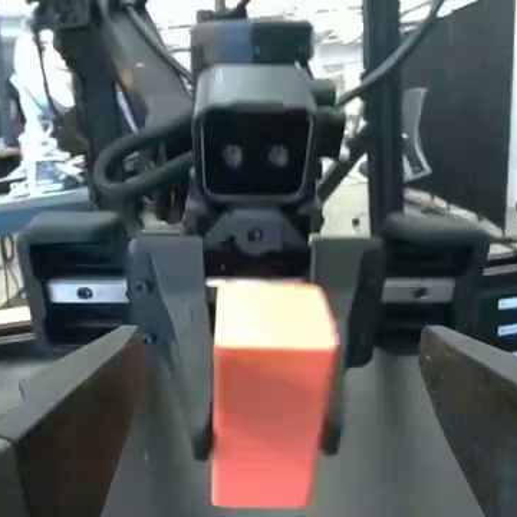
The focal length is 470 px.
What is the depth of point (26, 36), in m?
0.897
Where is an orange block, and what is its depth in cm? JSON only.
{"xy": [276, 338], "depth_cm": 11.1}
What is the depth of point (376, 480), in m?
0.333
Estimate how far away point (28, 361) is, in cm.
57.5
